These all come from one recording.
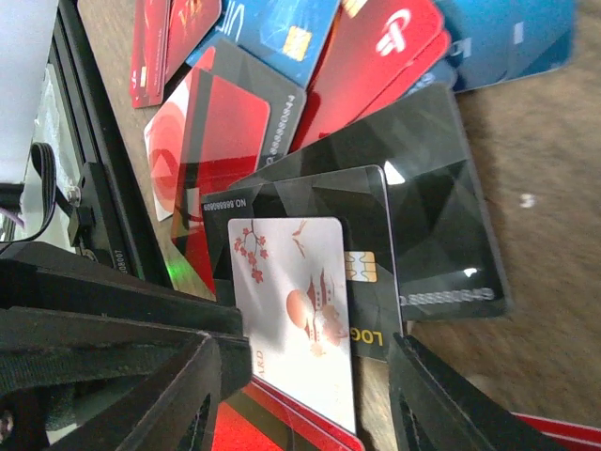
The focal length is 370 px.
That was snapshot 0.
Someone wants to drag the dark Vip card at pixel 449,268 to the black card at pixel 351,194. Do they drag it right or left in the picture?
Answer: Left
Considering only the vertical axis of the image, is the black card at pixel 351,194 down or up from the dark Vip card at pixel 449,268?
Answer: Up
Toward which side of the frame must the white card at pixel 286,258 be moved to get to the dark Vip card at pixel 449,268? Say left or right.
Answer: Right
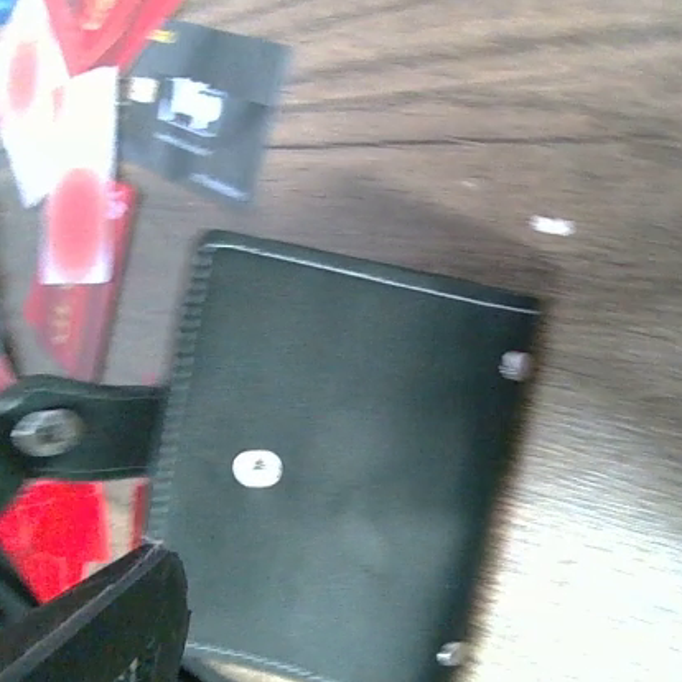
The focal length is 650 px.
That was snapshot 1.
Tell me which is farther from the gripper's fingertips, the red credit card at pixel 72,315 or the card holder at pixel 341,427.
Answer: The red credit card
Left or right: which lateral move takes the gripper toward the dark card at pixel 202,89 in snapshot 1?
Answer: Left
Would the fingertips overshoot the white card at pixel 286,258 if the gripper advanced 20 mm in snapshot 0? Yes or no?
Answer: No
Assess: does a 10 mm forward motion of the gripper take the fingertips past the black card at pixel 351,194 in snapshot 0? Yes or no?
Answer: No
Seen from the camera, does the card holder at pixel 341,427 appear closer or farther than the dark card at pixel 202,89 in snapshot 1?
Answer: Closer
